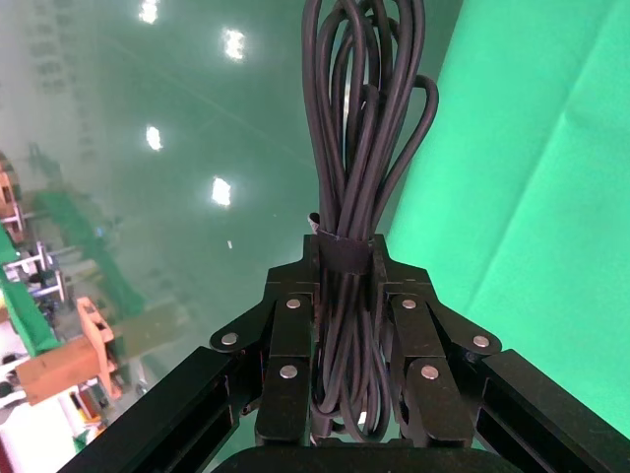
> Estimate the distance between the camera and point (463, 228). Report lengths in inches.
16in
> Check whether point (254, 118) lies at a greater depth than point (609, 154). Reply YES or NO.
YES
> whats closer to the camera point (580, 98) or point (522, 235)
point (580, 98)
> how far apart point (580, 98) and point (329, 233)
Report lengths in inches.
11in
> If I'm looking through this camera, how far away is point (329, 233)? Report lengths in inches.
6in
> please estimate depth for point (583, 276)
Report lengths in inches.
14in
> how far is point (463, 228) from point (254, 118) in real life
Report lengths in inches.
13in
